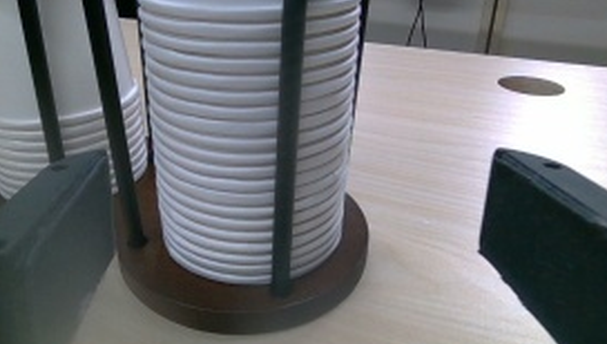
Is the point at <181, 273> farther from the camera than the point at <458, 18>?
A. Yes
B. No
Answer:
B
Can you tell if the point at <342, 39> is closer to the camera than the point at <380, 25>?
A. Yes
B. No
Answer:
A
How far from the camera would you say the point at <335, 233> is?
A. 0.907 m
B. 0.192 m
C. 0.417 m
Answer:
B
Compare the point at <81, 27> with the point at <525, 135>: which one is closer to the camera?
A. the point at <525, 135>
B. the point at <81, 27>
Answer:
B
